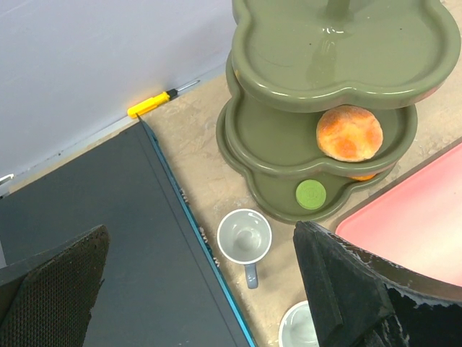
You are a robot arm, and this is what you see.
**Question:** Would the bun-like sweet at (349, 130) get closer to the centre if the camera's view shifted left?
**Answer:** No

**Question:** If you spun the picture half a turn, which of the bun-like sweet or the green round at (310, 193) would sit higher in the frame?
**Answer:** The green round

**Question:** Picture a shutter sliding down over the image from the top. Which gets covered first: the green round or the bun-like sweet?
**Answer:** The bun-like sweet

